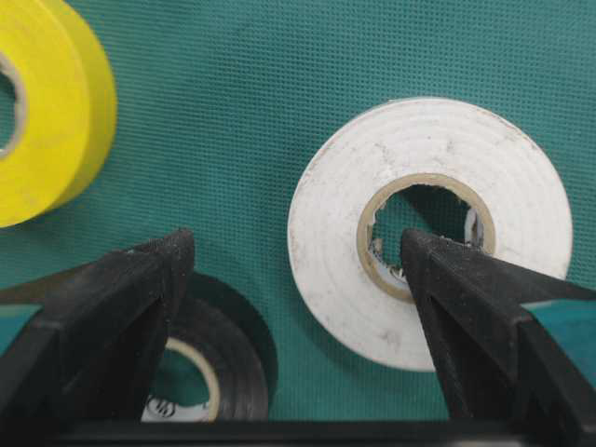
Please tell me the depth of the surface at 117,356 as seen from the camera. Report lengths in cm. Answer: 13 cm
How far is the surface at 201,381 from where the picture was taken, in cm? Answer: 20 cm
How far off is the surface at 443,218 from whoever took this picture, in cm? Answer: 18 cm
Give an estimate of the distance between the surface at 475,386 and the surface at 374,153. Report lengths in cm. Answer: 6 cm
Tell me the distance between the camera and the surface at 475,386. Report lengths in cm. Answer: 12 cm
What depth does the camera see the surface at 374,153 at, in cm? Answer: 16 cm
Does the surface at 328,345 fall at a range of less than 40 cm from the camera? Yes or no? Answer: Yes
